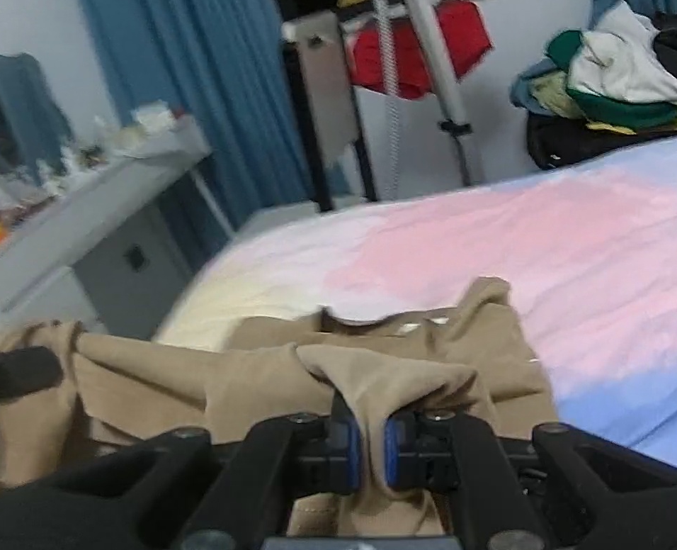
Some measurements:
Query: The spot at <553, 178>: more than 400 mm from the lens or not? (Y/N)
Result: Y
Query: Quick one: the spot at <35, 13> or the spot at <673, 453>, which is farther out from the camera?
Result: The spot at <35, 13>, it's more distant.
Query: Quick one: depth of the spot at <236, 166>?
Result: Looks like 1973 mm.
